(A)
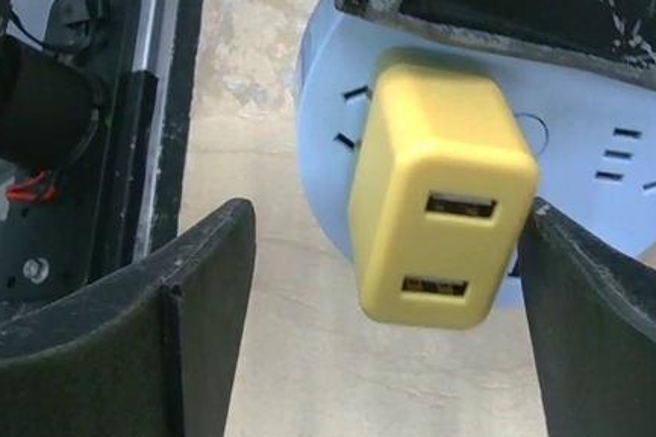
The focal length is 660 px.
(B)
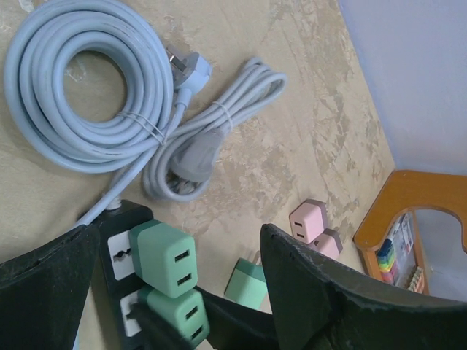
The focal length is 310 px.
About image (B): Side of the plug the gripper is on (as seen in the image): right
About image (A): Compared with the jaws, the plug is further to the right in the image.
